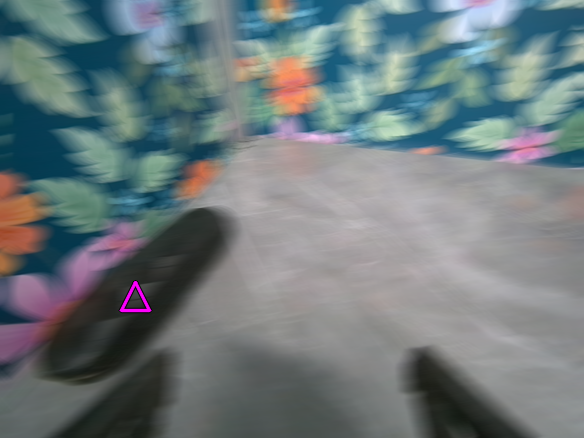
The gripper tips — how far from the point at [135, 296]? Roughly 5.6 inches
